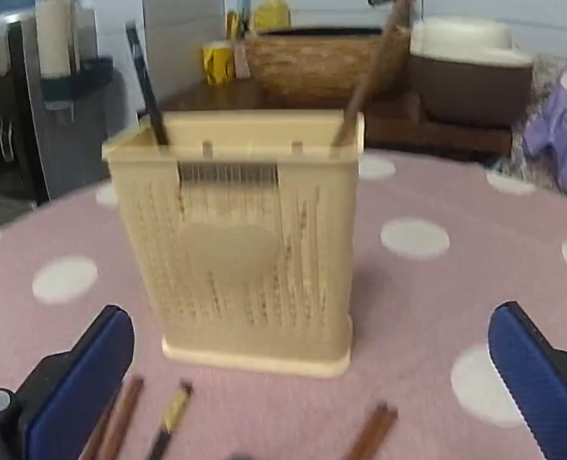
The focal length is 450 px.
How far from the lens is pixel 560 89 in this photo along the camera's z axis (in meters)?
0.674

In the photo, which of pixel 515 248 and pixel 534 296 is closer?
pixel 534 296

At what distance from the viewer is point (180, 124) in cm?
28.5

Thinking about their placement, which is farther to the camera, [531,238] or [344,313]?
[531,238]

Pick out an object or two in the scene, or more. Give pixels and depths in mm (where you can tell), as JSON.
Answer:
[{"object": "cream utensil holder", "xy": [240, 249], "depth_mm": 244}, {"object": "brown chopstick", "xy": [368, 79]}, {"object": "round table", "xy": [529, 292], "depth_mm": 335}, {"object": "woven basin", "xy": [326, 61], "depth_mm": 797}, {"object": "water dispenser", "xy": [16, 76]}, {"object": "yellow band", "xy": [178, 406]}]

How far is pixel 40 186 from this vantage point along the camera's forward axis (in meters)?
0.923

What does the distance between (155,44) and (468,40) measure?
2.341ft

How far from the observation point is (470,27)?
63.5 centimetres

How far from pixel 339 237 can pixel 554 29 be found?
1.127m

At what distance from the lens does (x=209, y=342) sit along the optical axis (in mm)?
294

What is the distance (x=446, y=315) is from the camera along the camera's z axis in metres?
0.326

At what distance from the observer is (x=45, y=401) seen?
2.75 inches

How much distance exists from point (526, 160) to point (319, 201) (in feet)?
2.118

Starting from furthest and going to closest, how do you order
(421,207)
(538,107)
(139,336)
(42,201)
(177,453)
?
(42,201) → (538,107) → (421,207) → (139,336) → (177,453)

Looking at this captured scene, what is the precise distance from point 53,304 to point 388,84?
76.3 centimetres

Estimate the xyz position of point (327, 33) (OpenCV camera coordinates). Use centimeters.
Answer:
(11.1, -50.6, 106.7)

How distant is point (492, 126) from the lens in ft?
2.350

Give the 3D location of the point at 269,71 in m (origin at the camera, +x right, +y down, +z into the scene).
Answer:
(-0.032, -0.321, 0.867)
